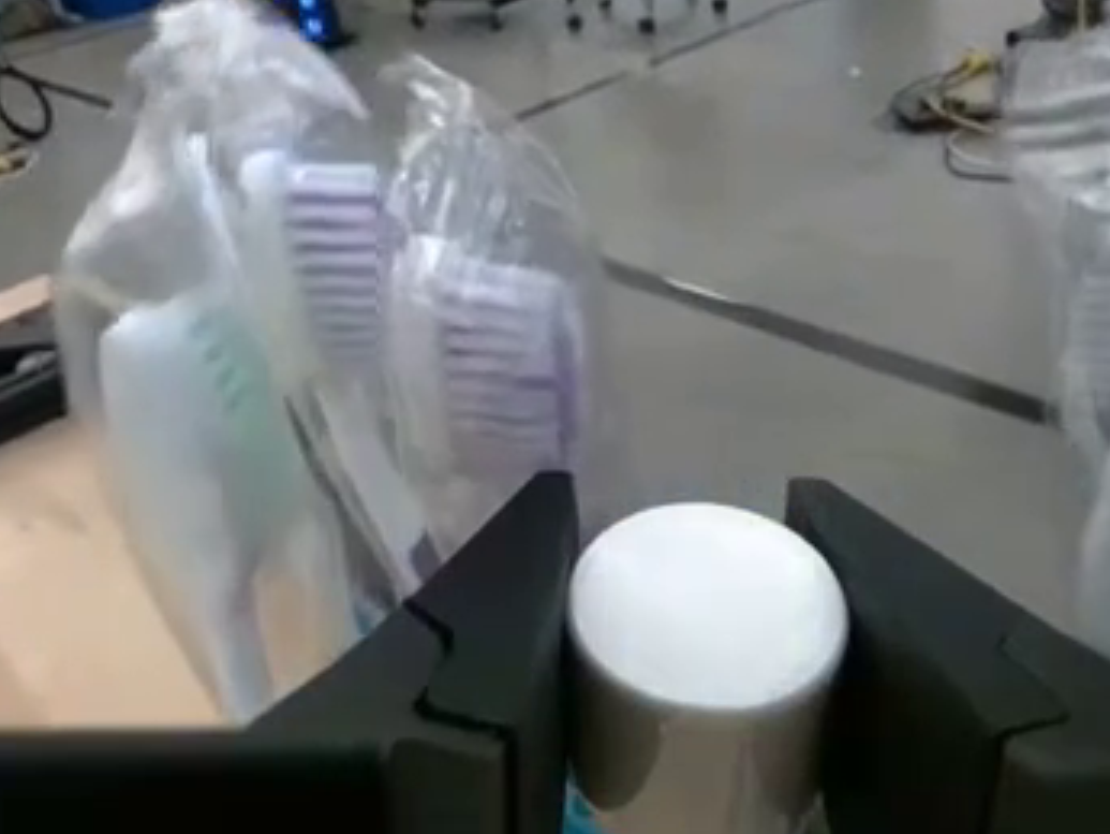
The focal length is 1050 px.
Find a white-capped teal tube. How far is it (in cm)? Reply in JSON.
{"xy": [706, 610], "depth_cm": 8.2}
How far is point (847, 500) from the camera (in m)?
0.10
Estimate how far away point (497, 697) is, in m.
0.06
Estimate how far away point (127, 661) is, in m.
0.33
